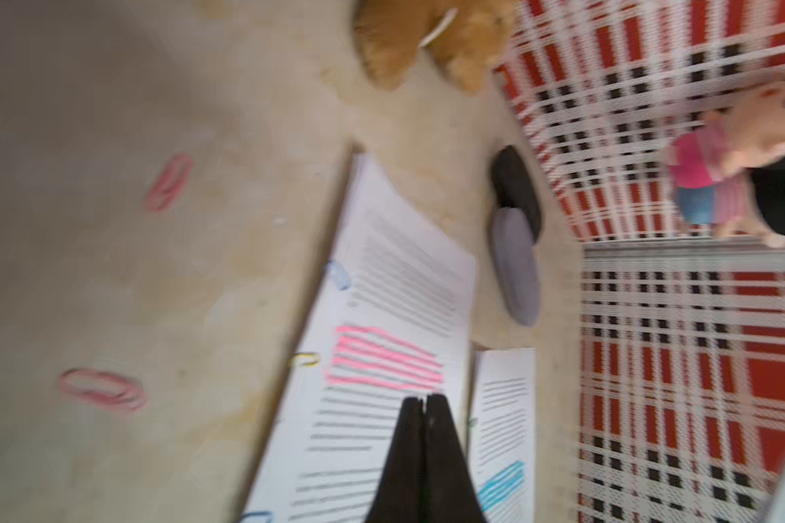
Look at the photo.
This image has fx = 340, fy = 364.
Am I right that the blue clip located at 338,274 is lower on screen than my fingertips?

nope

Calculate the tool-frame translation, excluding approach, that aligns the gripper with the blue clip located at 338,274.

5.7 centimetres to the left and 4.6 centimetres down

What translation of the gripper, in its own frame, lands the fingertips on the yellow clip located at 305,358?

7.1 centimetres to the left, 7.5 centimetres down and 8.7 centimetres forward

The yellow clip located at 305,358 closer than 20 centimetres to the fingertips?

yep

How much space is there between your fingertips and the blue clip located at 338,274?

14.9 centimetres

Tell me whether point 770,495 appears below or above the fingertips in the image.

below

